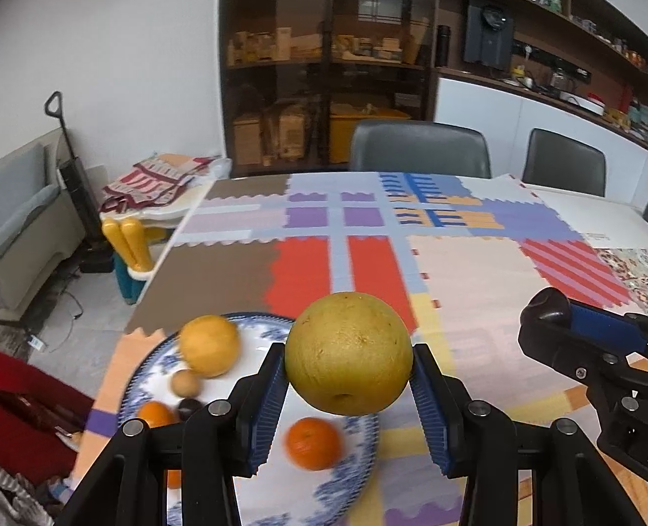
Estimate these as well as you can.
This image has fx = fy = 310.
Question: Seen from the camera, which is farther off, the blue-and-white patterned plate at [303, 517] or the patchwork tablecloth at [477, 283]?
Answer: patchwork tablecloth

Question: What distance separates pixel [254, 139] from the camera in cm? Digits only.
Answer: 121.0

Question: How far is pixel [505, 134] away from the blue-and-white patterned plate at [303, 517] in cm? Digits only.
Answer: 134.0

